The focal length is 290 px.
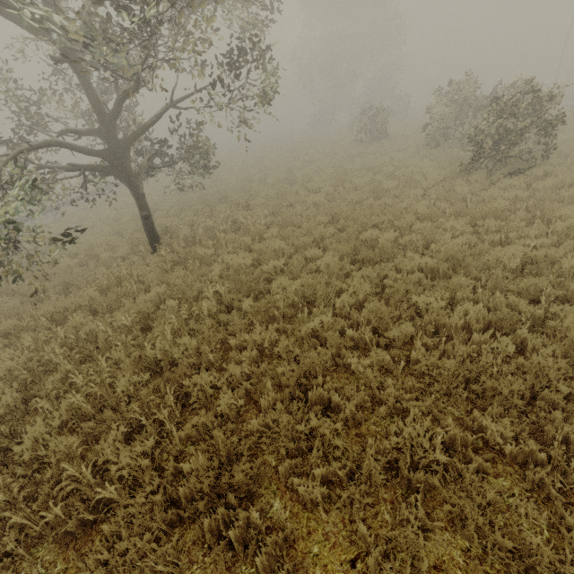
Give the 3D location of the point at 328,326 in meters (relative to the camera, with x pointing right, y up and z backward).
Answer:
(0.80, -0.75, -5.50)

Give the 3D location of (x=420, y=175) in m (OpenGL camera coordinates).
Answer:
(5.48, 4.60, -11.81)

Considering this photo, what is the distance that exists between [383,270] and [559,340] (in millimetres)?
3271

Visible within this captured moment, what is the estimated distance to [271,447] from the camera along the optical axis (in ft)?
11.3

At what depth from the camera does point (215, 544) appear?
110 inches

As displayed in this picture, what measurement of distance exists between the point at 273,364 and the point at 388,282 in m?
3.12

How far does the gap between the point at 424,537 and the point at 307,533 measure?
1.17 m

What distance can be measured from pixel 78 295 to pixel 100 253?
3591mm

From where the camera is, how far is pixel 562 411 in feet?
11.5

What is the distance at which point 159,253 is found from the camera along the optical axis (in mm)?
9812

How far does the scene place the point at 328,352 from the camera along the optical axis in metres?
4.91

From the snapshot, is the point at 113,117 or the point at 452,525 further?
the point at 113,117

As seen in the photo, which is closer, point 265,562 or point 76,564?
point 265,562

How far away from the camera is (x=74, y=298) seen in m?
8.55

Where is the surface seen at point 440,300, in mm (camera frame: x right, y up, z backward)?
(2935, -248, -5477)

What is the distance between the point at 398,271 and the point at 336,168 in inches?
483

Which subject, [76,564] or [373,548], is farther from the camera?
[76,564]

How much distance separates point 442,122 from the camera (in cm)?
1598

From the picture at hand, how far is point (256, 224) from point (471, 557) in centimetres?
933

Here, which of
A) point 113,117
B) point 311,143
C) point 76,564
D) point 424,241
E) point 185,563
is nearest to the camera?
point 185,563

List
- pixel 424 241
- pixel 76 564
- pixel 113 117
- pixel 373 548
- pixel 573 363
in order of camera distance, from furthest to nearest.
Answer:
pixel 113 117
pixel 424 241
pixel 573 363
pixel 76 564
pixel 373 548

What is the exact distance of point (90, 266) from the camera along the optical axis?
10.9 metres
